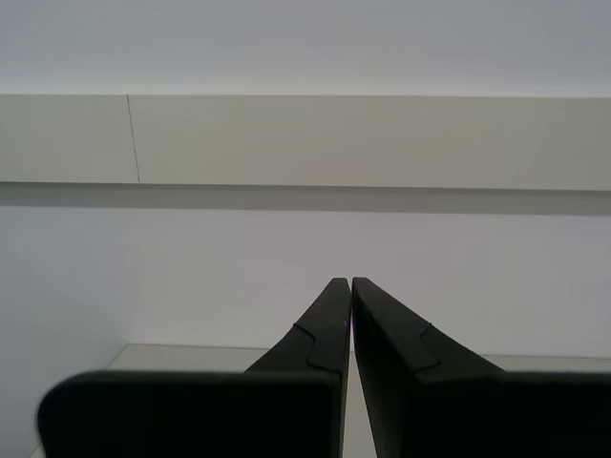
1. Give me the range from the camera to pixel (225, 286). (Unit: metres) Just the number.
0.578
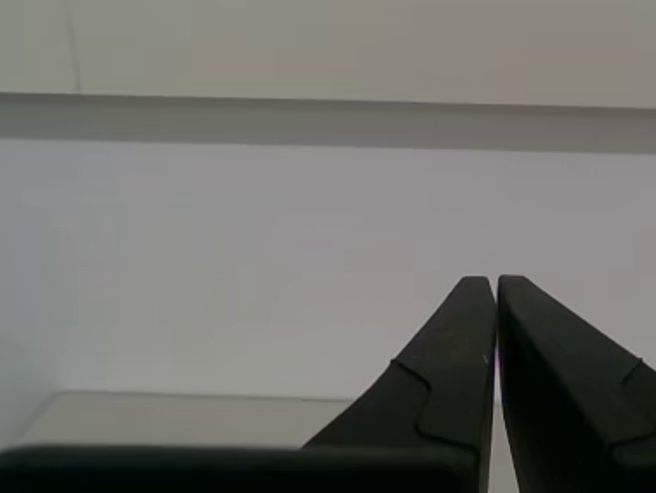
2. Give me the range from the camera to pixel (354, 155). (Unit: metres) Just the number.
0.532
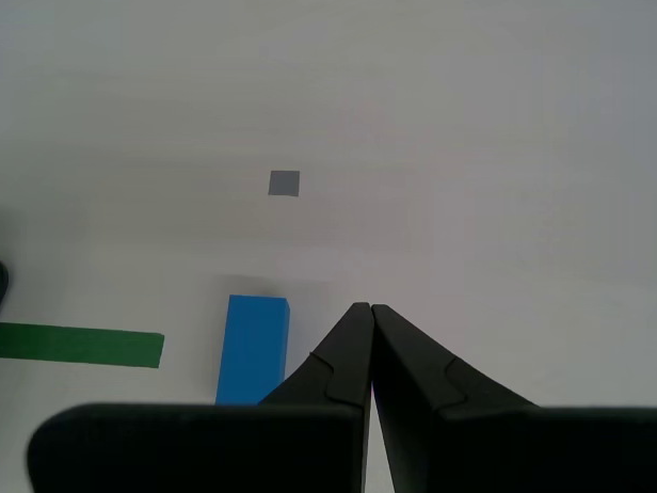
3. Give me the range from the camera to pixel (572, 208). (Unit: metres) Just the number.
0.352
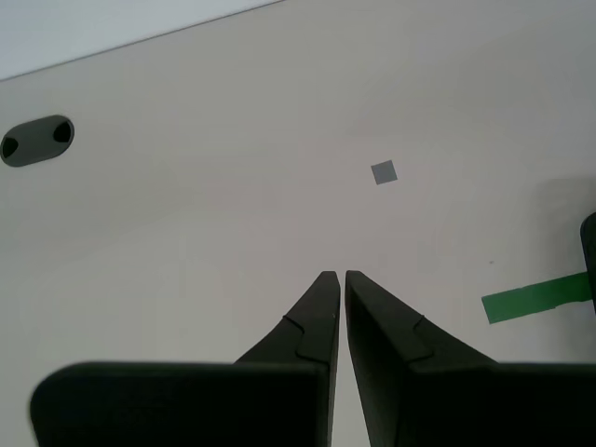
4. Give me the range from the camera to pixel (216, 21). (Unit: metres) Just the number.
0.456
